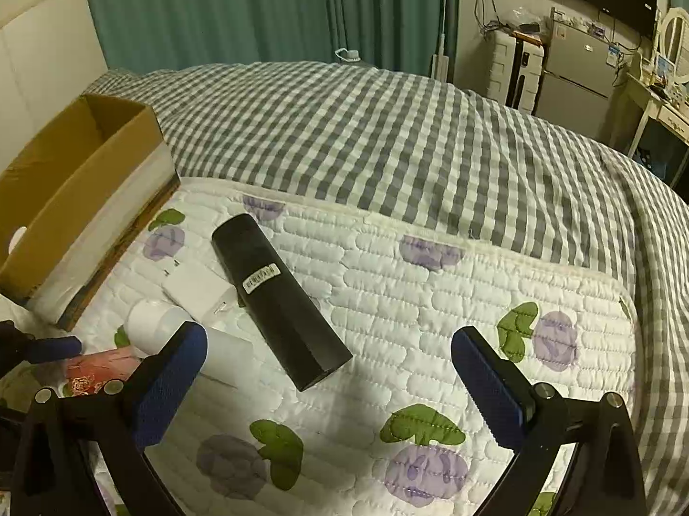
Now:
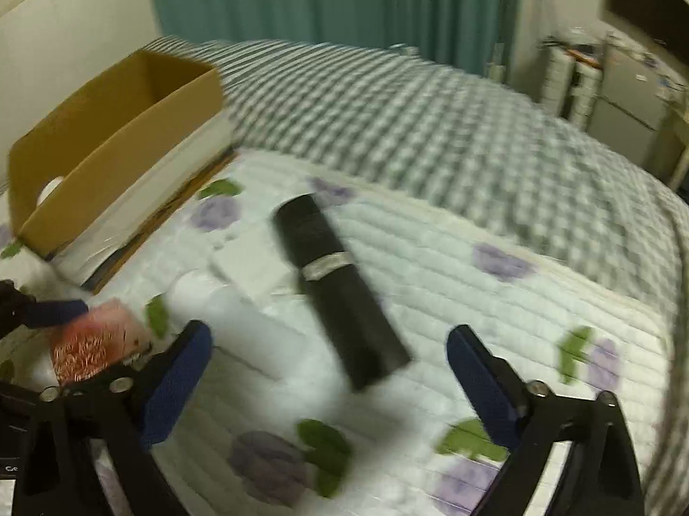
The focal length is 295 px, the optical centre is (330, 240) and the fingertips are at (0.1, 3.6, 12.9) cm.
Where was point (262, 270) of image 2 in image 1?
[207, 289]
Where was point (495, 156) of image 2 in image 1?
[418, 150]
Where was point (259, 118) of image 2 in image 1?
[197, 147]
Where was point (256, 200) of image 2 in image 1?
[198, 225]
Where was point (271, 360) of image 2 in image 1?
[224, 370]
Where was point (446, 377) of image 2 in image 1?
[386, 369]
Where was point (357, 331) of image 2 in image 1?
[296, 335]
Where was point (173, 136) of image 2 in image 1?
[117, 176]
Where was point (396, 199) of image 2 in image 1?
[321, 207]
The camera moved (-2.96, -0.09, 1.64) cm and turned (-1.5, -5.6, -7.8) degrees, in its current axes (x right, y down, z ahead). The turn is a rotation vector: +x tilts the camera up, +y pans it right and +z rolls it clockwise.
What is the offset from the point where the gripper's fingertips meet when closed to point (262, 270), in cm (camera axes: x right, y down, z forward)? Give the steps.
Same point in image 1: (207, 289)
Lens distortion: too large to triangulate
Depth: about 19.5 cm
Right of the camera: about -4.6 cm
Down from the camera: about 2.1 cm
From the fingertips = (right, down, depth) - fingertips = (-4.6, 2.1, 19.5) - (0.1, 3.6, 12.9) = (-4.7, -1.5, 6.6) cm
Between the fingers? no
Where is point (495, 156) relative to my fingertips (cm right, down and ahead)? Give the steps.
Same point in image 1: (418, 150)
Lens distortion: too large to triangulate
Depth: about 22.2 cm
Right of the camera: about 14.5 cm
Down from the camera: about -7.4 cm
From the fingertips = (right, down, depth) - fingertips = (14.5, -7.4, 22.2) - (0.1, 3.6, 12.9) = (14.4, -11.0, 9.3) cm
Between the fingers? no
